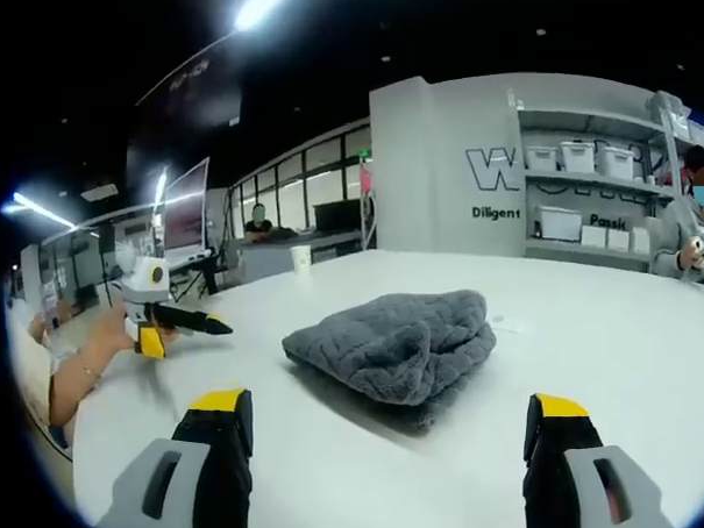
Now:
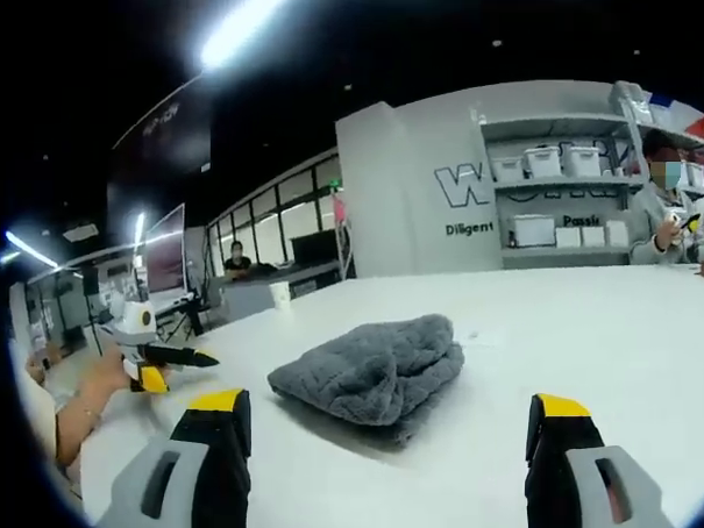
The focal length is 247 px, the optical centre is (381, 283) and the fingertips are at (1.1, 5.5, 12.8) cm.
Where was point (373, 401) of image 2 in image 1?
[403, 377]
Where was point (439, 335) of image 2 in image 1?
[472, 312]
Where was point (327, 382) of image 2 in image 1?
[350, 351]
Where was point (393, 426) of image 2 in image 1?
[420, 407]
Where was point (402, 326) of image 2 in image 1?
[430, 299]
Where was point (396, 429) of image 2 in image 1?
[422, 411]
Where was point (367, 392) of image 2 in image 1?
[395, 366]
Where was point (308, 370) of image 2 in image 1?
[329, 336]
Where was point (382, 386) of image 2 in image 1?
[414, 361]
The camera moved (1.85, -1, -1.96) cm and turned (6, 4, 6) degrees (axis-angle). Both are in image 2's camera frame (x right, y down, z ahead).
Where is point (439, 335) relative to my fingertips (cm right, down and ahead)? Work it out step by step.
Same point in image 1: (472, 312)
Lens distortion: too large to triangulate
Depth by eye ~ 26.7 cm
Right of the camera ~ 6.4 cm
Down from the camera ~ 5.8 cm
From the fingertips = (right, down, depth) - fingertips = (6.4, 5.8, 26.7) - (1.1, 5.5, 12.8) = (5.3, 0.3, 13.9) cm
Between the fingers? no
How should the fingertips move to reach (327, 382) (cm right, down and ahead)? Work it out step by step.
Same point in image 1: (350, 351)
Lens distortion: too large to triangulate
Depth by eye ~ 21.2 cm
Right of the camera ~ -5.0 cm
Down from the camera ~ 9.1 cm
From the fingertips = (right, down, depth) - fingertips = (-5.0, 9.1, 21.2) - (1.1, 5.5, 12.8) = (-6.1, 3.6, 8.4) cm
Between the fingers? no
